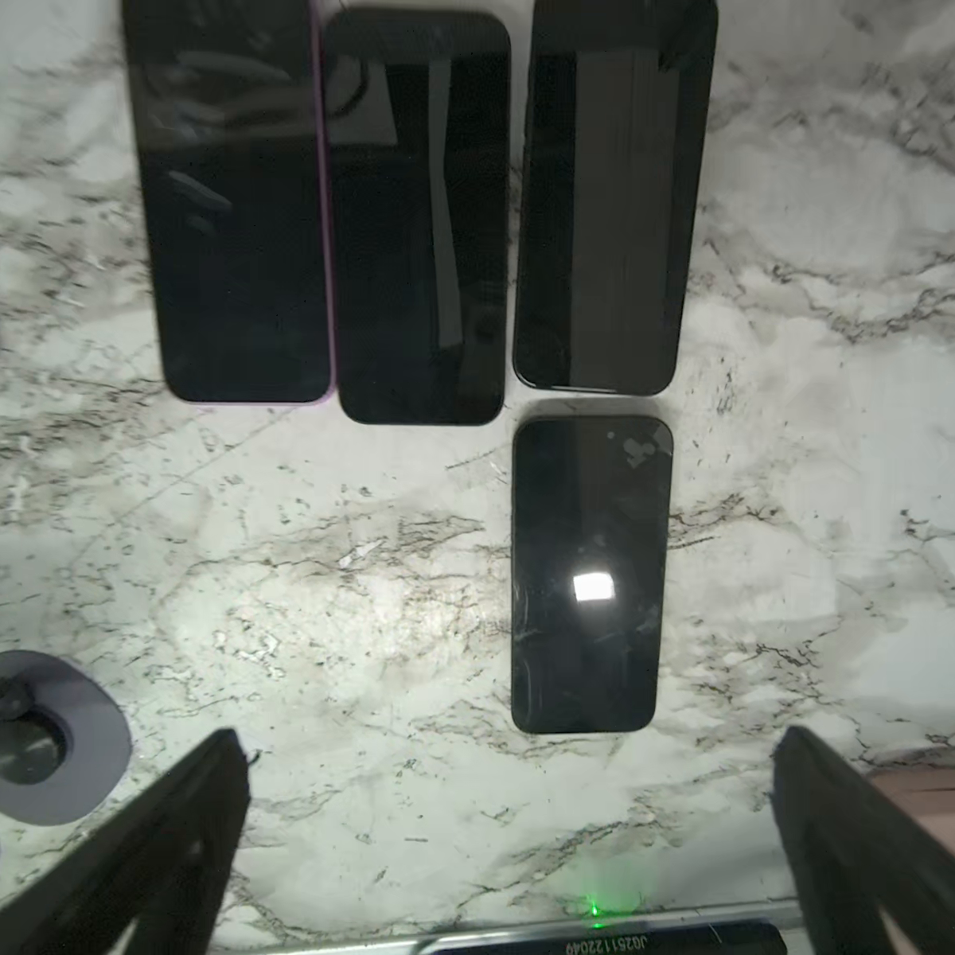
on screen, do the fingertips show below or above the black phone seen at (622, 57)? below
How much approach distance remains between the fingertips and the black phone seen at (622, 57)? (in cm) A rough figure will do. 18 cm
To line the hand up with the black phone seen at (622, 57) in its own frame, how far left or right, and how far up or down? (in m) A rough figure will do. right 0.05 m and up 0.12 m
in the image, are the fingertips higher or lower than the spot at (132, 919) higher
